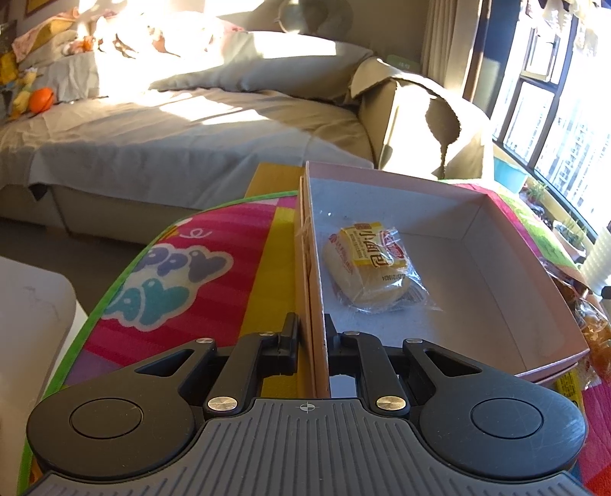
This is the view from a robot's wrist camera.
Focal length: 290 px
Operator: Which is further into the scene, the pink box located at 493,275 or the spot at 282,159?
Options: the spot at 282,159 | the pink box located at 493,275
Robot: the spot at 282,159
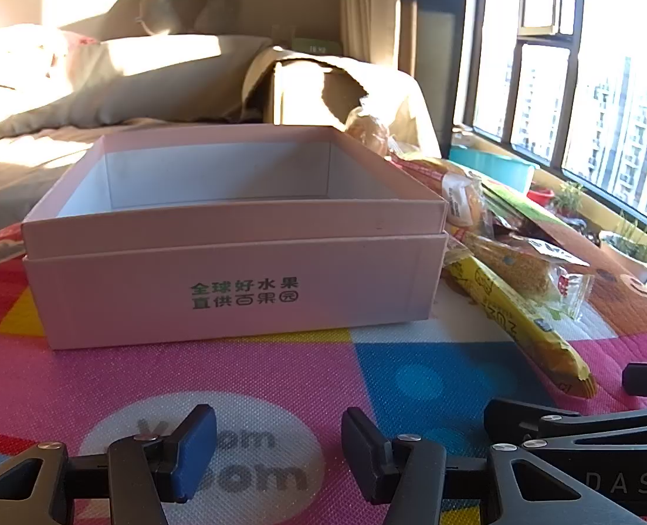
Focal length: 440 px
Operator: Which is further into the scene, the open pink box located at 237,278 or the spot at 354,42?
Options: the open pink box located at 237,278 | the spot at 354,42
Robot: the spot at 354,42
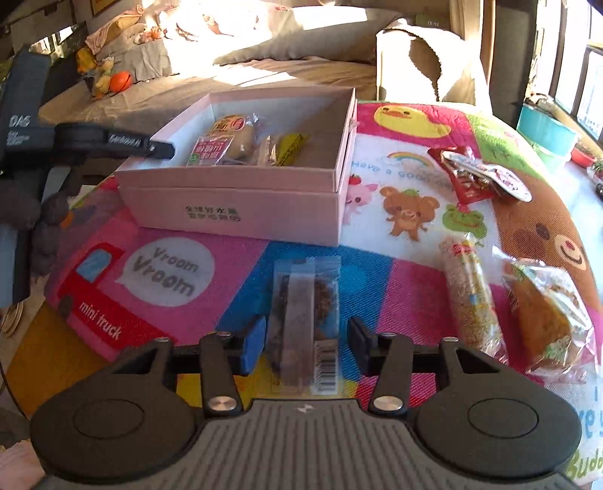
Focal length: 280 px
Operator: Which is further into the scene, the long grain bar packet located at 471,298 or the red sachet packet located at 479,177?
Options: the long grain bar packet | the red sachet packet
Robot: the red sachet packet
